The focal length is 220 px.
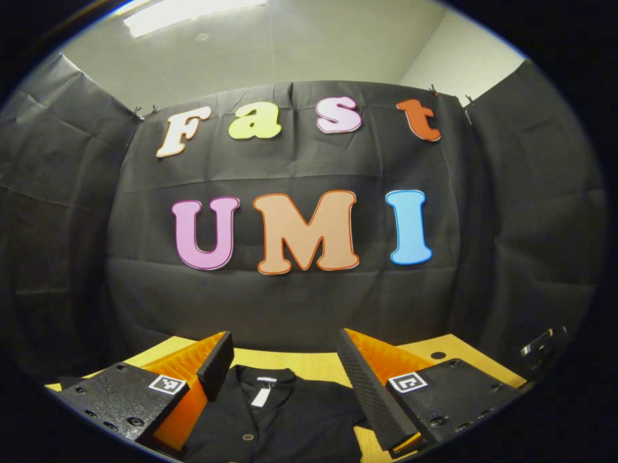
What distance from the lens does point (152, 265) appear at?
27.07 inches

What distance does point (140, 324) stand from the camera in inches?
24.98

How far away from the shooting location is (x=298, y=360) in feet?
1.912

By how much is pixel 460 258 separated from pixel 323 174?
1.908 feet

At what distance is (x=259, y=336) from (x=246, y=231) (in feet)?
1.379

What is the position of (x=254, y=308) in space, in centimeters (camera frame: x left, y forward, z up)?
(17.6, 65.9, -29.6)

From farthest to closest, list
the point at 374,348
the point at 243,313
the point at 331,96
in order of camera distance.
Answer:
1. the point at 331,96
2. the point at 243,313
3. the point at 374,348

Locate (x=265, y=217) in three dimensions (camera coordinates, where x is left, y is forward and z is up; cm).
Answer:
(14.0, 68.2, 5.1)

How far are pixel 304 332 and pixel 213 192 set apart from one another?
65.3 cm

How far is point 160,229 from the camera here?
71.3cm

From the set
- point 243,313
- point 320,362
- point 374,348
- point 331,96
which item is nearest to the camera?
point 374,348

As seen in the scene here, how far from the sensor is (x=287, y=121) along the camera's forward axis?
73.8cm

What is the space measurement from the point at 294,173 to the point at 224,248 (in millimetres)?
377

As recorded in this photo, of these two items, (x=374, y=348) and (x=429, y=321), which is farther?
(x=429, y=321)

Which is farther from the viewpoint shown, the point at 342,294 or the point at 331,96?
the point at 331,96

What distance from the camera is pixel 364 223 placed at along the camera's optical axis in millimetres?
662

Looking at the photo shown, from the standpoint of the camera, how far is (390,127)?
69.4cm

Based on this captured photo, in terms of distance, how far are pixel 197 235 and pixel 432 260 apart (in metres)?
0.823

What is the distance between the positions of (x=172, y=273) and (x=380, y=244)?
29.80 inches

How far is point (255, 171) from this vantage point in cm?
72.0

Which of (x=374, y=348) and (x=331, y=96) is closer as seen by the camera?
(x=374, y=348)

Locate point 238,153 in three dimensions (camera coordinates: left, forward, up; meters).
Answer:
(0.263, 0.740, 0.342)

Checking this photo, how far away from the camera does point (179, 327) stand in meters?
0.650
